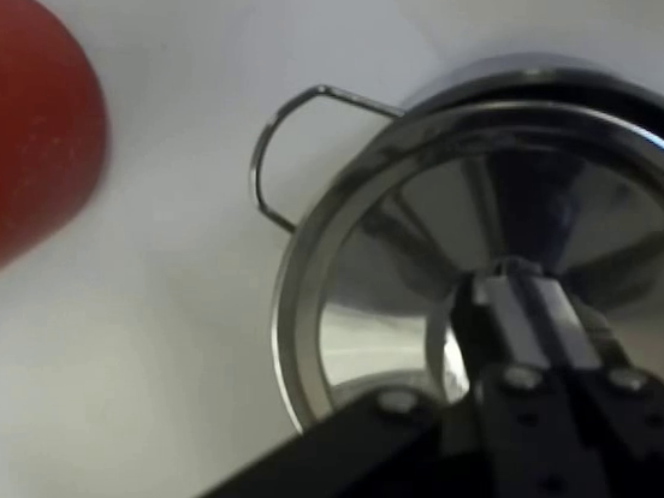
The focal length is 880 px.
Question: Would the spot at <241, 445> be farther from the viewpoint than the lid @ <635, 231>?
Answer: yes

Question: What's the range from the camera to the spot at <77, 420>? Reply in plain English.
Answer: 29.4cm, roughly.

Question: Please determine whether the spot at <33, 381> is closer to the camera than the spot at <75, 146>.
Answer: no

